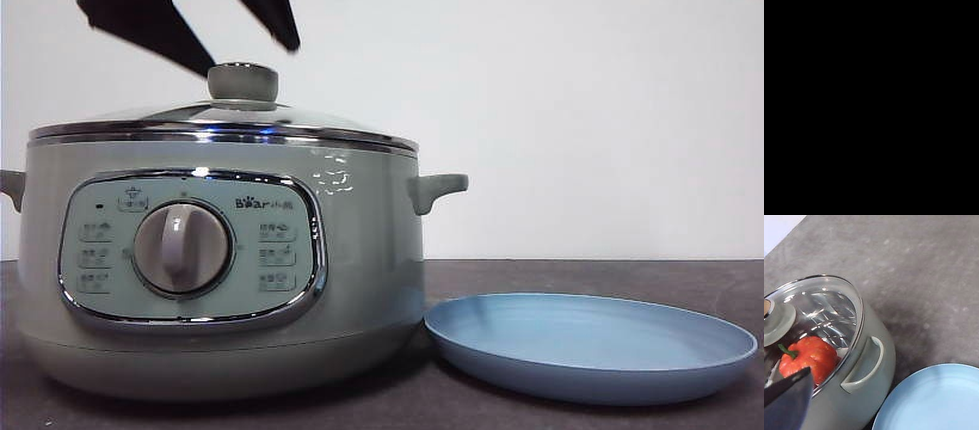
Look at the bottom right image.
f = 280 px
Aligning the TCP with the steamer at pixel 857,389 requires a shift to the left.
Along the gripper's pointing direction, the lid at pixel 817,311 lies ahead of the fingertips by 0.348 metres.
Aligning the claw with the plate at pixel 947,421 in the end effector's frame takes 0.061 metres to the right and 0.191 metres down.
